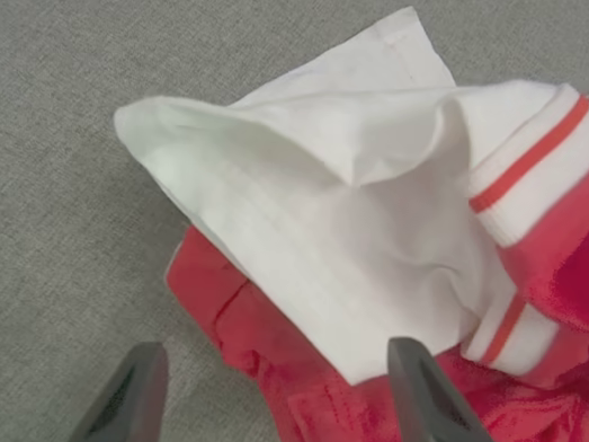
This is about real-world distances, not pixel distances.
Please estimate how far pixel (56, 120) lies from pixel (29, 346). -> 9.3 cm.
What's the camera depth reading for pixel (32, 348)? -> 20.6 cm.
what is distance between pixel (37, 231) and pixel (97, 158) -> 3.9 cm.
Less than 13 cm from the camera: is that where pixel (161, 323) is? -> No.
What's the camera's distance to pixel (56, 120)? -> 23.1 cm.
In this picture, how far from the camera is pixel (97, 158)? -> 23.5 cm.
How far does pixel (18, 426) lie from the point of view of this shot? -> 19.2 cm.
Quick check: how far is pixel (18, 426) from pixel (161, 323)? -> 6.3 cm.
